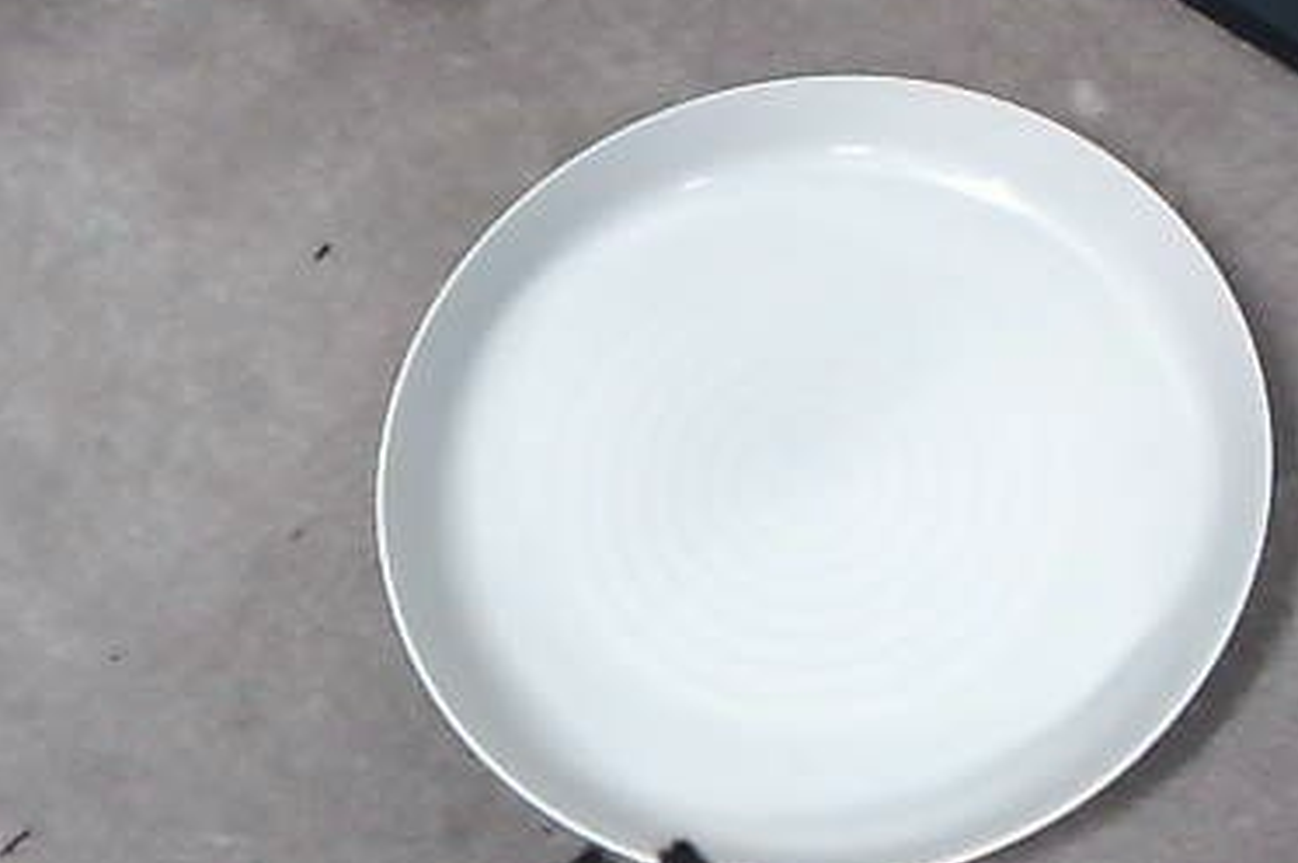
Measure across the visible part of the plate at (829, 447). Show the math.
Physical size ≈ 18.5 cm
Edges: (381, 481), (1268, 481)
Size in the image = 1268 - 381 = 887 px
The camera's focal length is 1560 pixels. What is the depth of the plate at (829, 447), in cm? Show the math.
Depth = focal length · physical size / size in the image = 1560 · 18.5 / 887 = 32.5 cm
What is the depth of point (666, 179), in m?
0.371
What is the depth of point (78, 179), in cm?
42.1
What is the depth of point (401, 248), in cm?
39.1
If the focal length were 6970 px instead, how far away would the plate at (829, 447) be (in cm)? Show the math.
Depth = focal length · physical size / size in the image = 6970 · 18.5 / 887 = 145.4 cm
